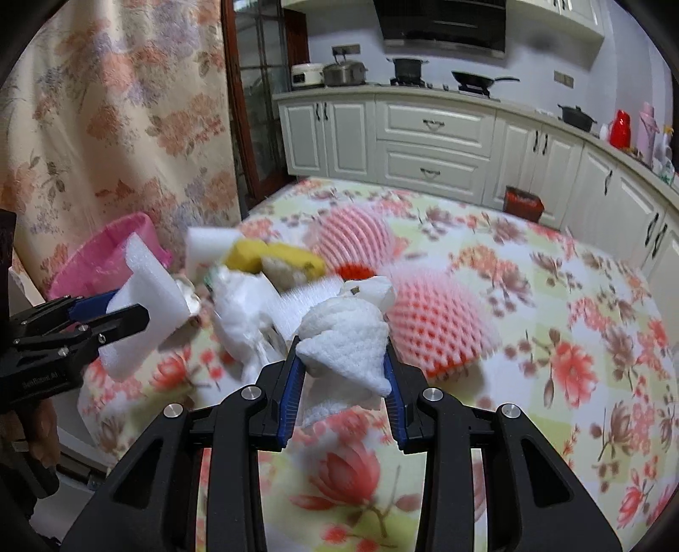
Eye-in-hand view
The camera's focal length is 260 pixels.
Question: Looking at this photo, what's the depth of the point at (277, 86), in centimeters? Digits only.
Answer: 174

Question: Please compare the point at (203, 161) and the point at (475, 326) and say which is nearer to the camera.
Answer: point at (475, 326)

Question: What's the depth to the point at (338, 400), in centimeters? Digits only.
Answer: 10

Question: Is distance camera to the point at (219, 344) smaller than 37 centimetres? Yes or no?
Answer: Yes.

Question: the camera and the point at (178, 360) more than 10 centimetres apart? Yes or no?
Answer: Yes.

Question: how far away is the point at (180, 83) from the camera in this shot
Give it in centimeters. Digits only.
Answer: 39

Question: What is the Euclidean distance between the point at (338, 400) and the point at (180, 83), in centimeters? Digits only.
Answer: 70

